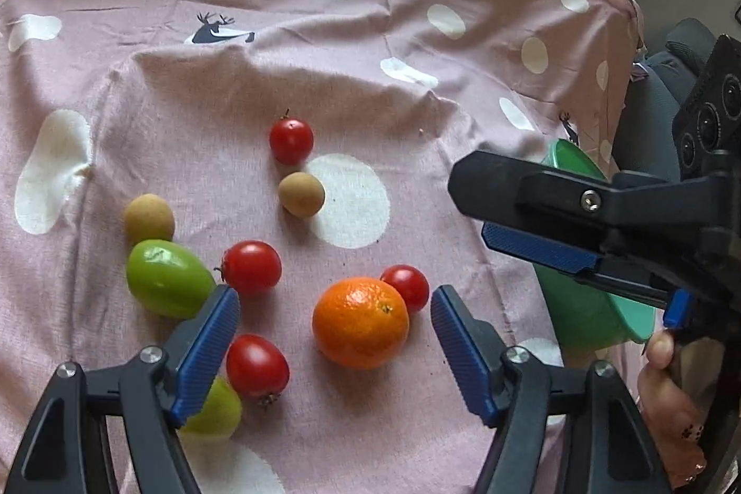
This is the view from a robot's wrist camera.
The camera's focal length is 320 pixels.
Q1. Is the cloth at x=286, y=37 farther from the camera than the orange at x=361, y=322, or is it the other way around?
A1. the cloth

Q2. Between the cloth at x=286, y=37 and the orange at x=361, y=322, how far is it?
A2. 8.9 inches

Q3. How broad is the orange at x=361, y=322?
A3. 1.8 inches

